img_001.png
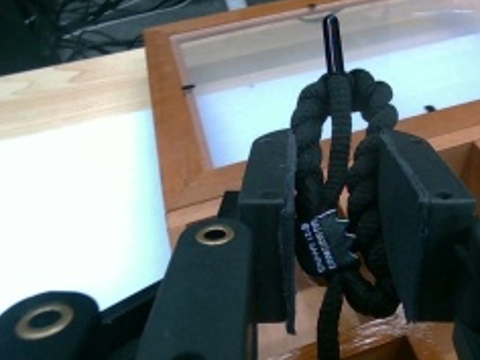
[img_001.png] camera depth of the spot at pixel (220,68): 29.2 cm
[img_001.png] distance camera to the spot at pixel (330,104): 10.4 cm
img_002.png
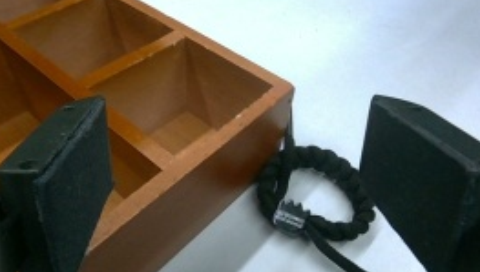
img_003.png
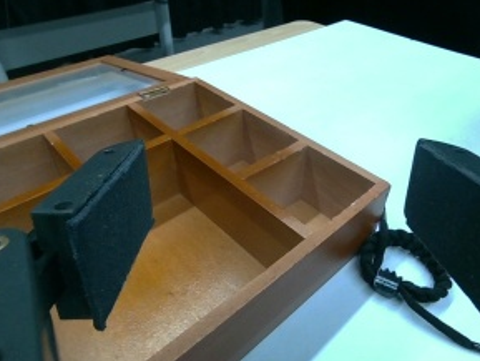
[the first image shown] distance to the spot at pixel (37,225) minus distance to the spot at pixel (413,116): 5.4 cm
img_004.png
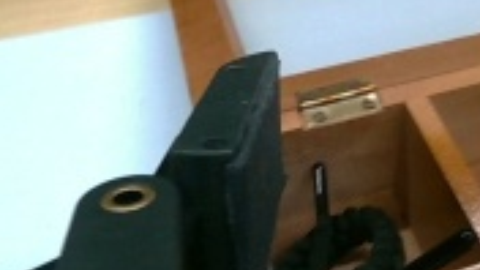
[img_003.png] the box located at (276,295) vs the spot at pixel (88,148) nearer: the box located at (276,295)
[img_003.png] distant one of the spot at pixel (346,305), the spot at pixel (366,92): the spot at pixel (366,92)
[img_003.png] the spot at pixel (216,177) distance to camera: 22.0 cm
